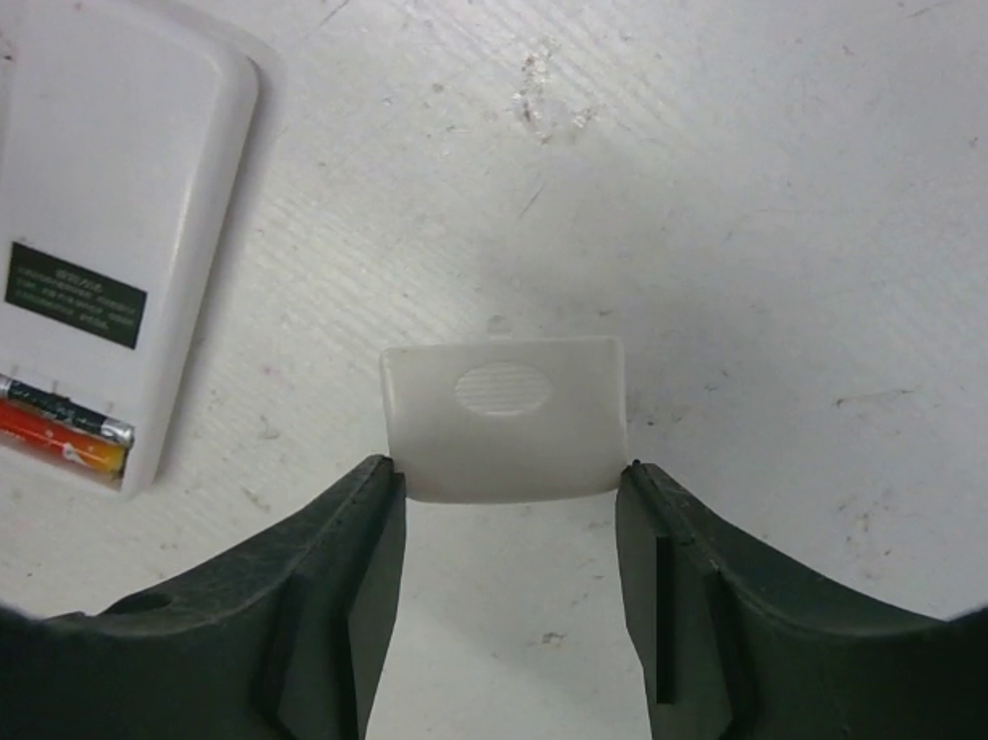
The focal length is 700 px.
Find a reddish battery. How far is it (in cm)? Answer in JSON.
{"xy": [0, 417], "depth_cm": 19.8}
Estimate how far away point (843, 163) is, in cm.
17.8
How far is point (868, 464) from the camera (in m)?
0.201
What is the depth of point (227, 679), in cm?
6.1
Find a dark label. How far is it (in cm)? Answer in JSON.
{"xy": [66, 293], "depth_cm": 18.1}
